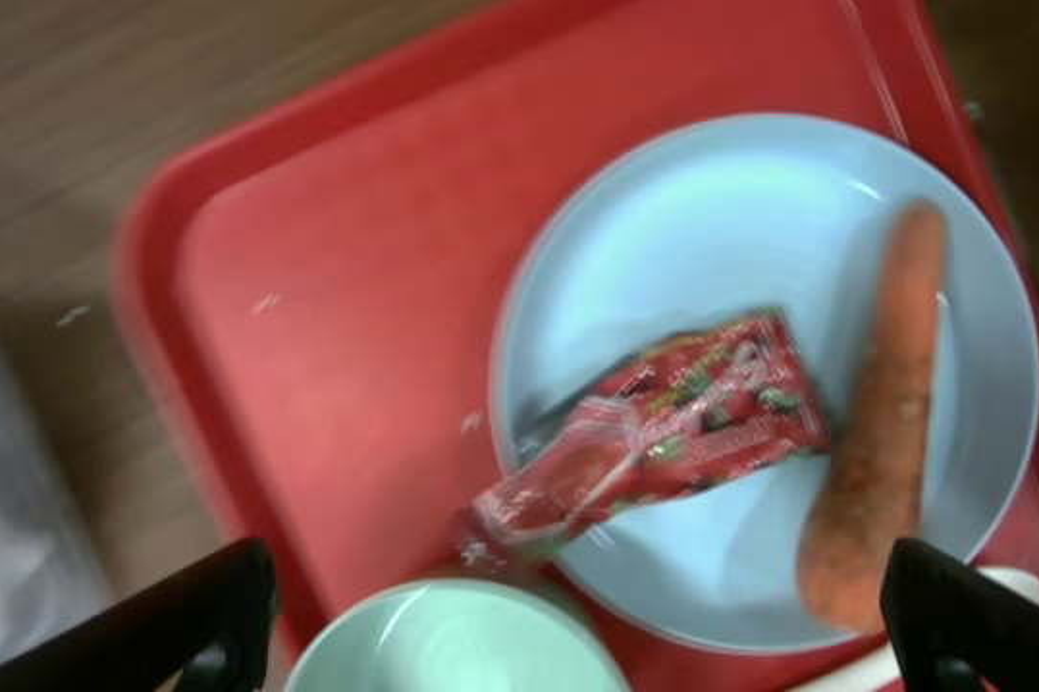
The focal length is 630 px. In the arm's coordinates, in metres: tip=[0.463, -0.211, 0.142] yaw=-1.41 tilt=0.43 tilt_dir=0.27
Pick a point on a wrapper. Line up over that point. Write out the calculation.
Wrapper: at (654, 440)
Spot straight below the gripper: (599, 436)
Error right in the image ~ 0.019 m
Error up in the image ~ -0.003 m
Image right, in the arm's axes = (cos(yaw), sin(yaw)) = (cos(-1.41), sin(-1.41)) = (0.160, -0.987)
Image up, in the arm's axes = (-sin(yaw), cos(yaw)) = (0.987, 0.160)
Move = error right * image right + error up * image up = 0.019 * (0.160, -0.987) + (-0.003) * (0.987, 0.160) = (0.000, -0.019) m
New position = tip + move = (0.463, -0.211) + (0.000, -0.019) = (0.463, -0.230) m
Length of the move = sqrt(0.000**2 + (-0.019)**2) = 0.019 m
Already lined up (within 0.02 m)? 0.019 < 0.02, so yes
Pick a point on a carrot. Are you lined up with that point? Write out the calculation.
Carrot: at (876, 452)
Spot straight below the gripper: (599, 436)
Error right in the image ~ 0.090 m
Error up in the image ~ -0.003 m
Image right, in the arm's axes = (cos(yaw), sin(yaw)) = (cos(-1.41), sin(-1.41)) = (0.160, -0.987)
Image up, in the arm's axes = (-sin(yaw), cos(yaw)) = (0.987, 0.160)
Move = error right * image right + error up * image up = 0.090 * (0.160, -0.987) + (-0.003) * (0.987, 0.160) = (0.011, -0.089) m
New position = tip + move = (0.463, -0.211) + (0.011, -0.089) = (0.474, -0.300) m
Length of the move = sqrt(0.011**2 + (-0.089)**2) = 0.090 m
Lined up (within 0.02 m)? 0.090 >= 0.02, so no
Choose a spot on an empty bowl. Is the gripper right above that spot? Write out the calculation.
Empty bowl: at (473, 644)
Spot straight below the gripper: (599, 436)
Error right in the image ~ -0.050 m
Error up in the image ~ -0.087 m
Image right, in the arm's axes = (cos(yaw), sin(yaw)) = (cos(-1.41), sin(-1.41)) = (0.160, -0.987)
Image up, in the arm's axes = (-sin(yaw), cos(yaw)) = (0.987, 0.160)
Move = error right * image right + error up * image up = -0.050 * (0.160, -0.987) + (-0.087) * (0.987, 0.160) = (-0.094, 0.035) m
New position = tip + move = (0.463, -0.211) + (-0.094, 0.035) = (0.369, -0.176) m
Length of the move = sqrt((-0.094)**2 + 0.035**2) = 0.100 m
Lined up (within 0.02 m)? 0.100 >= 0.02, so no
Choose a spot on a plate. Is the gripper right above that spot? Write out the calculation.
Plate: at (741, 228)
Spot straight below the gripper: (599, 436)
Error right in the image ~ 0.050 m
Error up in the image ~ 0.073 m
Image right, in the arm's axes = (cos(yaw), sin(yaw)) = (cos(-1.41), sin(-1.41)) = (0.160, -0.987)
Image up, in the arm's axes = (-sin(yaw), cos(yaw)) = (0.987, 0.160)
Move = error right * image right + error up * image up = 0.050 * (0.160, -0.987) + 0.073 * (0.987, 0.160) = (0.080, -0.038) m
New position = tip + move = (0.463, -0.211) + (0.080, -0.038) = (0.543, -0.249) m
Length of the move = sqrt(0.080**2 + (-0.038)**2) = 0.089 m
Lined up (within 0.02 m)? 0.089 >= 0.02, so no
